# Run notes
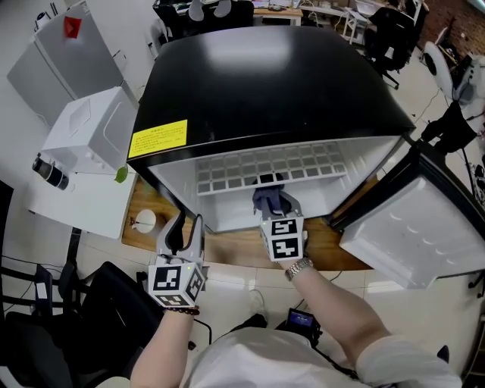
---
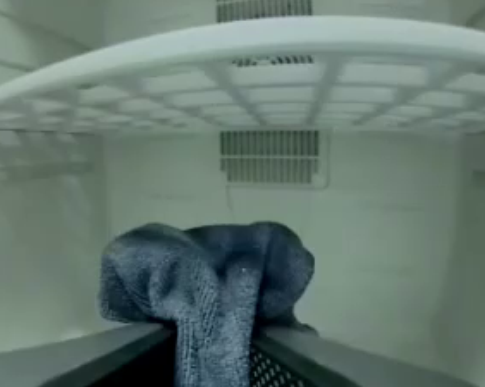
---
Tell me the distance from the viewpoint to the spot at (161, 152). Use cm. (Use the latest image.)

The camera sees the spot at (161, 152) at a depth of 25.5 centimetres.

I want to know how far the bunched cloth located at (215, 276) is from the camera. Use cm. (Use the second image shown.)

The bunched cloth located at (215, 276) sits 9.4 centimetres from the camera.

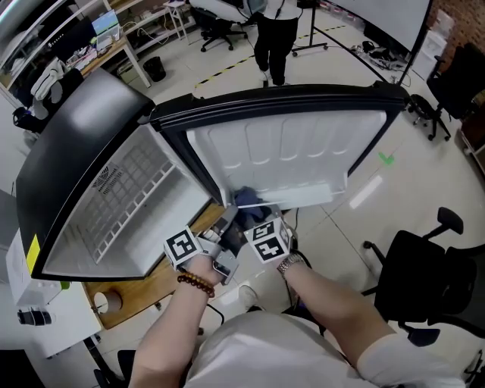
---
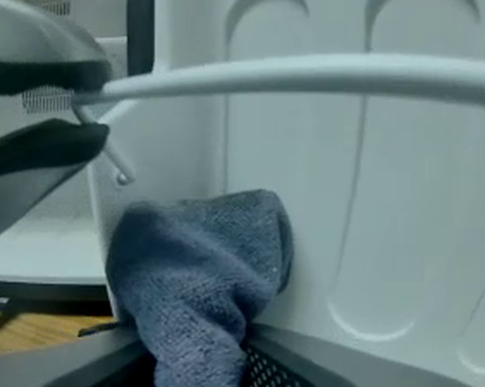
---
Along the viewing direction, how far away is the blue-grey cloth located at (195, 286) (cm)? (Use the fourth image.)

In camera coordinates, the blue-grey cloth located at (195, 286) has a depth of 8.1 centimetres.

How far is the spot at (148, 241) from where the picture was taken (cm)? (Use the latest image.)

The camera is separated from the spot at (148, 241) by 9.0 centimetres.

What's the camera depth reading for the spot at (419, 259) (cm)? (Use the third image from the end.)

The spot at (419, 259) lies at roughly 21.8 centimetres from the camera.

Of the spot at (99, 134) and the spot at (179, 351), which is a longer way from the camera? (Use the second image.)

As for the spot at (99, 134) and the spot at (179, 351), the farther away is the spot at (99, 134).

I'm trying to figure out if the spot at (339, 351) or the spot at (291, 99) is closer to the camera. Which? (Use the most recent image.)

The spot at (339, 351) and the spot at (291, 99) differ in depth, and the closer of them is the spot at (339, 351).

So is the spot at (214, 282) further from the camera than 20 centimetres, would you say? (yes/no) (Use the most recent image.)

No

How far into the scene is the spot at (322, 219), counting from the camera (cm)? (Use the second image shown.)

The spot at (322, 219) is at a depth of 23.4 centimetres.

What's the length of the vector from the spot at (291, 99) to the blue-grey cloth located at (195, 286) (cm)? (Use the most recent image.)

The straight-line distance between the spot at (291, 99) and the blue-grey cloth located at (195, 286) is 8.1 centimetres.

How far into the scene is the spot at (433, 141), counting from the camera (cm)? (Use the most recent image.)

The estimated depth of the spot at (433, 141) from the camera is 8.1 centimetres.

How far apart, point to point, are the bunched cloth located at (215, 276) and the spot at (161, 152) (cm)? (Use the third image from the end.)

As the crow flies, the bunched cloth located at (215, 276) to the spot at (161, 152) is 19.1 centimetres.

